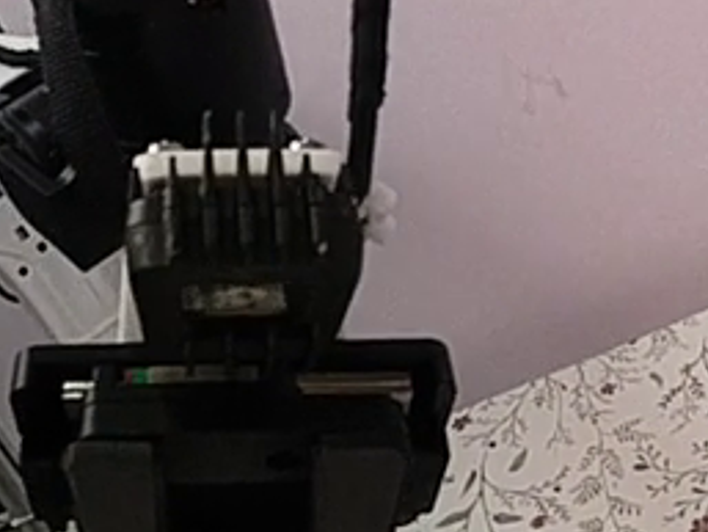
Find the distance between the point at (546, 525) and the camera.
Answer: 0.603 m
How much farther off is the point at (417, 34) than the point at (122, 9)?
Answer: 0.503 m
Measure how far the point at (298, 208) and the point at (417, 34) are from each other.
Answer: 0.599 m
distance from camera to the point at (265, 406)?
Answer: 0.196 m
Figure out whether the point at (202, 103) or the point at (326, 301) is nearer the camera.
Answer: the point at (326, 301)
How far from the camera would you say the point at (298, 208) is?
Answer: 0.138 m
